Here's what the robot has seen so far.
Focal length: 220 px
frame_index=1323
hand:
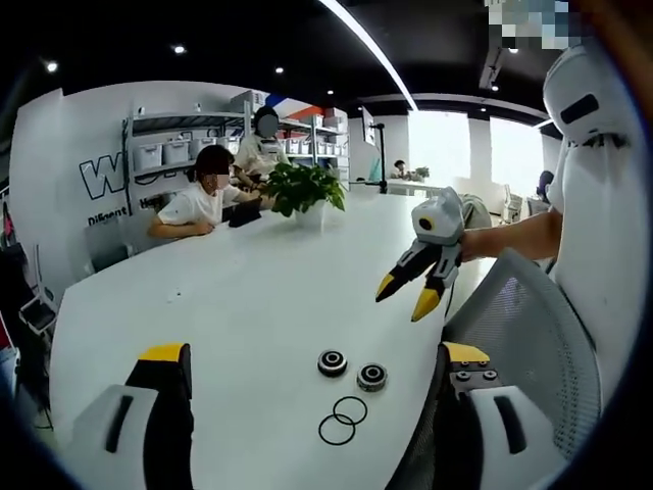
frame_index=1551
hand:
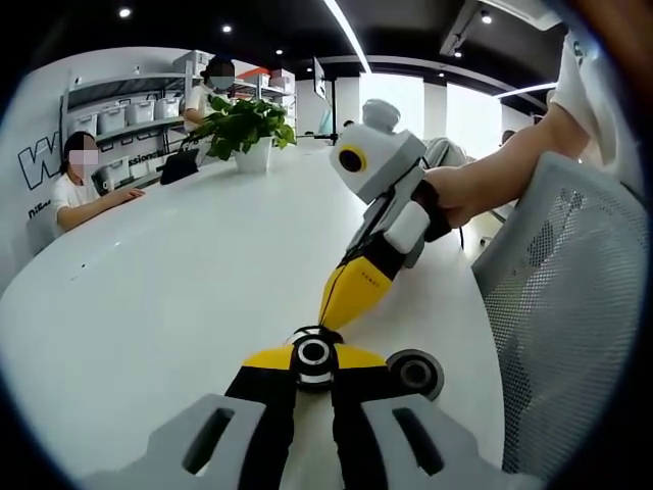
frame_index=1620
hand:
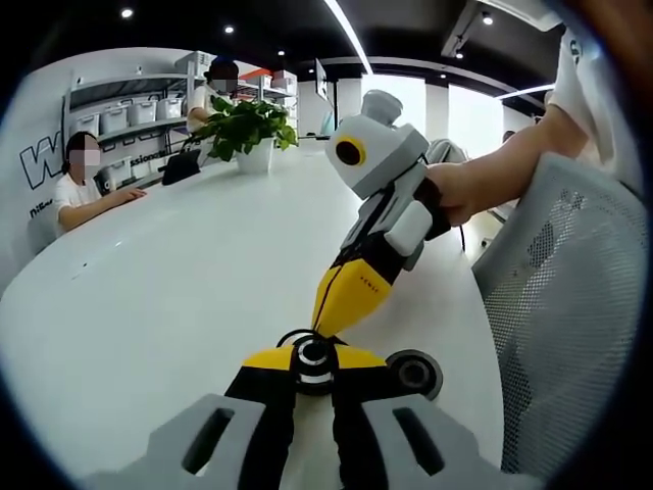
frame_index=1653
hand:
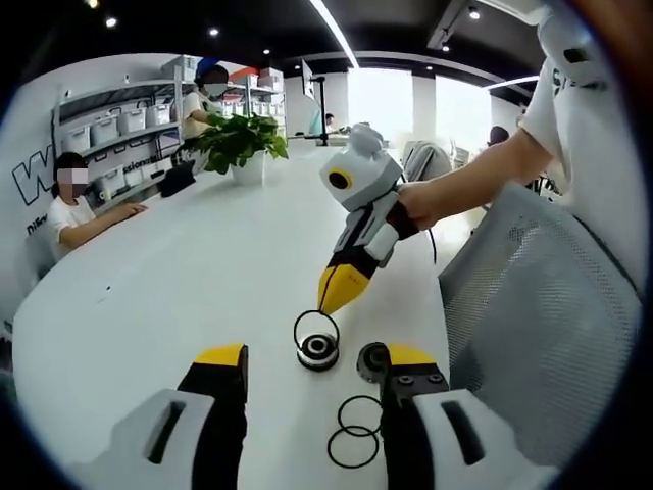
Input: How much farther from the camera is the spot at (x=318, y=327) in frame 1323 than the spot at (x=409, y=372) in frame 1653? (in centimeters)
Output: 30 centimetres
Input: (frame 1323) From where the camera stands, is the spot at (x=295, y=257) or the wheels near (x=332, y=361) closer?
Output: The wheels near (x=332, y=361)
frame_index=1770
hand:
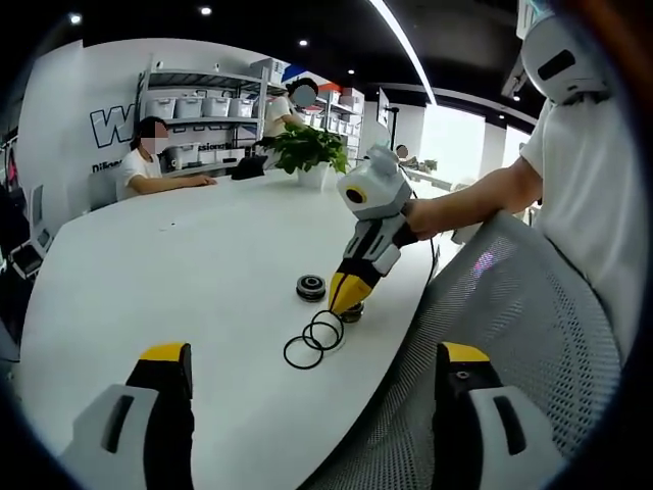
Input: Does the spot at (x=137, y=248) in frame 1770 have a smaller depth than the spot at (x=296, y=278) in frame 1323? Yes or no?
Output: Yes
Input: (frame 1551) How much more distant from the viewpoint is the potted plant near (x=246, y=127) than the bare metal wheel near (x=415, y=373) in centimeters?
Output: Roughly 51 centimetres
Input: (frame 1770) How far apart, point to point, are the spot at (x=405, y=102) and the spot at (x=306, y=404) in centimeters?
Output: Roughly 631 centimetres
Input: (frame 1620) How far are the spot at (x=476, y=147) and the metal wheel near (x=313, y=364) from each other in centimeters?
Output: Roughly 602 centimetres
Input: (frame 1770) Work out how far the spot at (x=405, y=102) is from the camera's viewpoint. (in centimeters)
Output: Roughly 449 centimetres
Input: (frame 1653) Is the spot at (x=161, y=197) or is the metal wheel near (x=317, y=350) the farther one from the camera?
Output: The spot at (x=161, y=197)
